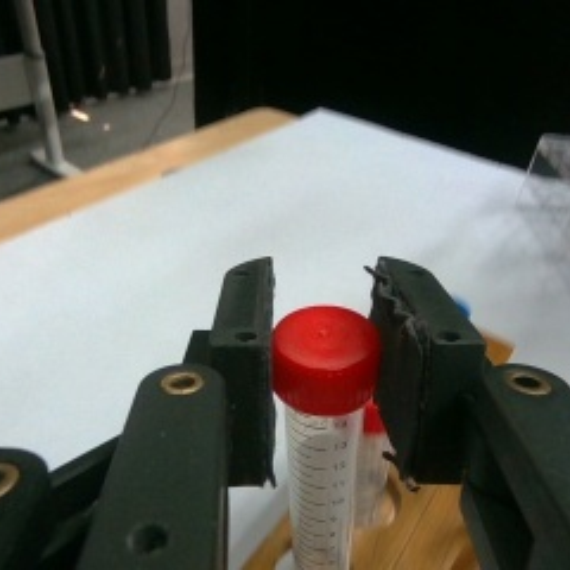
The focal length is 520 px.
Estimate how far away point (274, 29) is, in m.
1.424
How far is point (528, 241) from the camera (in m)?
0.471
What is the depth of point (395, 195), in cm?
52.2
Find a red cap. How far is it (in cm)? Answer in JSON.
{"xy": [326, 340], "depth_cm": 9.0}
